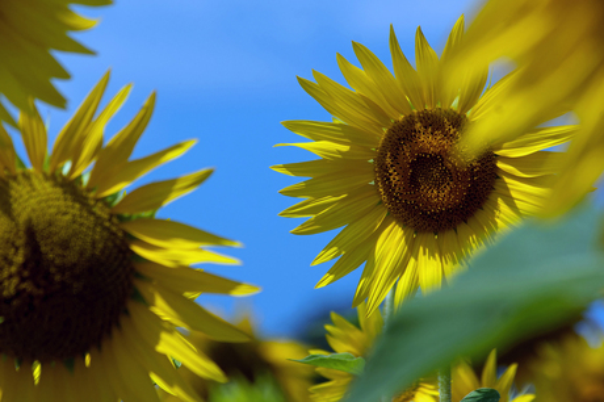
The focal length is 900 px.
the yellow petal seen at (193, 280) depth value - 0.537 m.
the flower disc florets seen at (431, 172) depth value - 0.680 m.
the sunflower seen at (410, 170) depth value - 0.676 m.
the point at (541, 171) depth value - 0.643 m.
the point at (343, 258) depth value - 0.670 m.
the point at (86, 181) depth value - 0.550 m.
